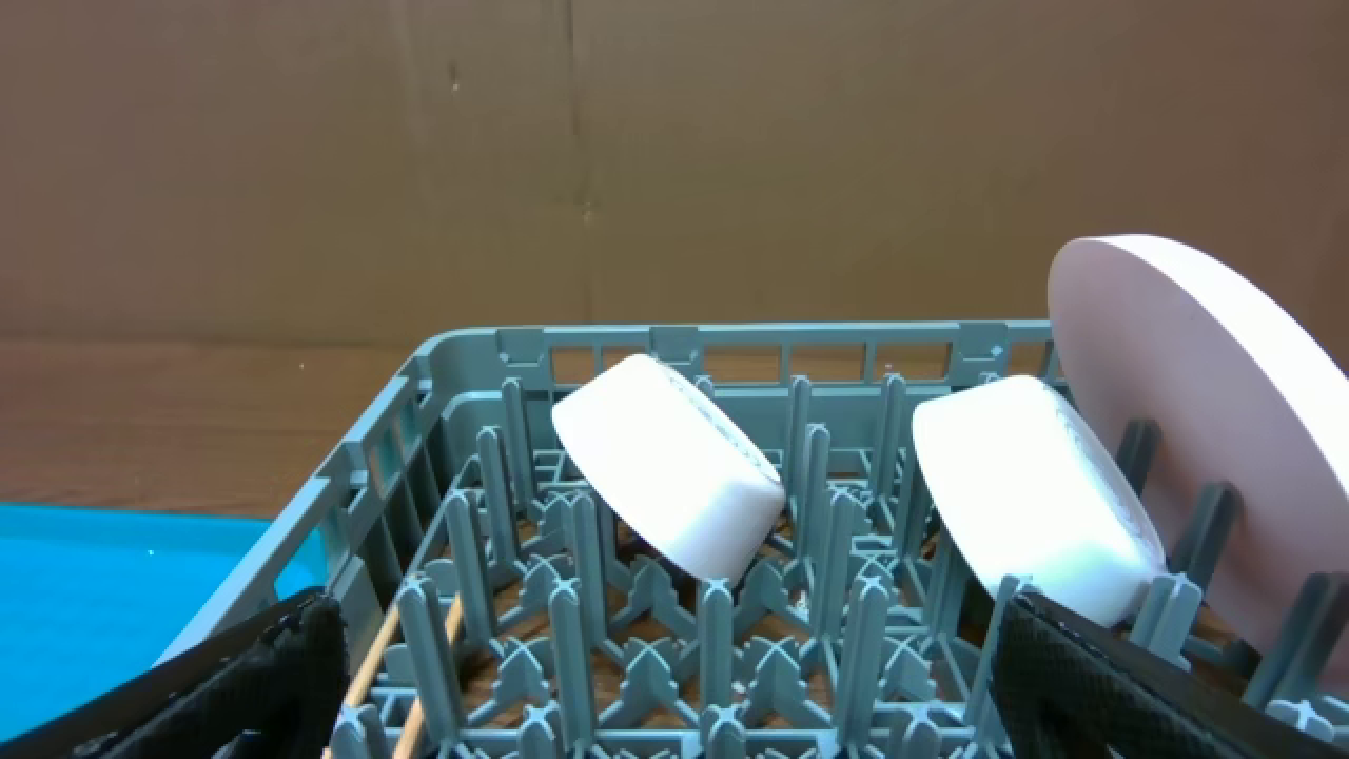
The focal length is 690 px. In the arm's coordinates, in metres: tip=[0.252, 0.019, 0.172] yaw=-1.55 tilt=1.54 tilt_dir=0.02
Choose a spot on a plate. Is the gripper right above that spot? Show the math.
Plate: at (1221, 401)
Where the gripper would land: below the picture
Gap right in the picture ≈ 0.180 m
Gap up in the picture ≈ 0.127 m
Picture right, in the arm's axes = (cos(yaw), sin(yaw)) = (cos(-1.55), sin(-1.55)) = (0.021, -1.000)
Picture up, in the arm's axes = (-sin(yaw), cos(yaw)) = (1.000, 0.021)
Move = gap right × picture right + gap up × picture up = 0.180 × (0.021, -1.000) + 0.127 × (1.000, 0.021) = (0.131, -0.177) m
Target = tip + move = (0.252, 0.019) + (0.131, -0.177) = (0.383, -0.158) m
Distance to move = √(0.131² + (-0.177)²) = 0.220 m
Lined up (within 0.02 m)? 0.220 ≥ 0.02, so no
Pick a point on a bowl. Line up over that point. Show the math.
Bowl: at (673, 464)
Where the gripper would land: below the picture
Gap right in the picture ≈ -0.001 m
Gap up in the picture ≈ 0.157 m
Picture right, in the arm's axes = (cos(yaw), sin(yaw)) = (cos(-1.55), sin(-1.55)) = (0.021, -1.000)
Picture up, in the arm's axes = (-sin(yaw), cos(yaw)) = (1.000, 0.021)
Move = gap right × picture right + gap up × picture up = -0.001 × (0.021, -1.000) + 0.157 × (1.000, 0.021) = (0.157, 0.004) m
Target = tip + move = (0.252, 0.019) + (0.157, 0.004) = (0.409, 0.023) m
Distance to move = √(0.157² + 0.004²) = 0.157 m
Lined up already (within 0.02 m)? 0.157 ≥ 0.02, so no
